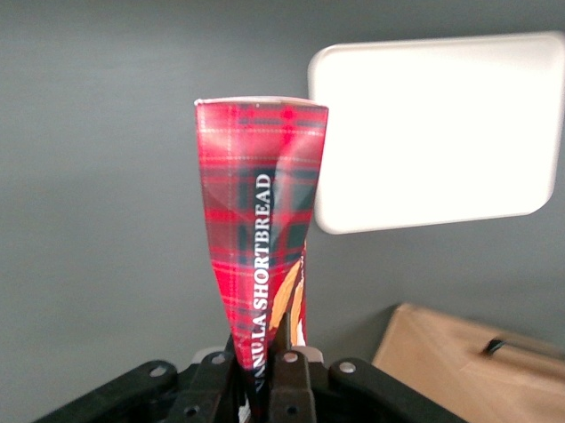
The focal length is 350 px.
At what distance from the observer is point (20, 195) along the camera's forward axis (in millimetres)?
478

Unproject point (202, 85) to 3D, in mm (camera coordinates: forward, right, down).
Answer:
(466, -108, -169)

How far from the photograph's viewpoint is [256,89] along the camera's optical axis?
1.554ft

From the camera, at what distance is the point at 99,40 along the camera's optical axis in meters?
0.443

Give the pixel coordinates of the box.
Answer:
(261, 221)

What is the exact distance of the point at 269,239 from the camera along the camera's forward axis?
0.326ft

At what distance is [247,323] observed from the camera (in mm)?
108

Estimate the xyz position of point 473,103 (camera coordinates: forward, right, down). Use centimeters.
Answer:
(50.6, 28.2, -15.9)

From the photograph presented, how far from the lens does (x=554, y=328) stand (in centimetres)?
62.1

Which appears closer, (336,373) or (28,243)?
(336,373)

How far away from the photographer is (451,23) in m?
0.479

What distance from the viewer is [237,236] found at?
99 mm

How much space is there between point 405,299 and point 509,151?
11.21 inches

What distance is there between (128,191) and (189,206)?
87 mm

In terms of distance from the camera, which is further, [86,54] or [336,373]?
[86,54]

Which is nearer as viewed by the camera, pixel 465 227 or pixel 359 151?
pixel 359 151

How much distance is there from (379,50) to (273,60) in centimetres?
14.7

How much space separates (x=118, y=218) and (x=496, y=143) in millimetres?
577
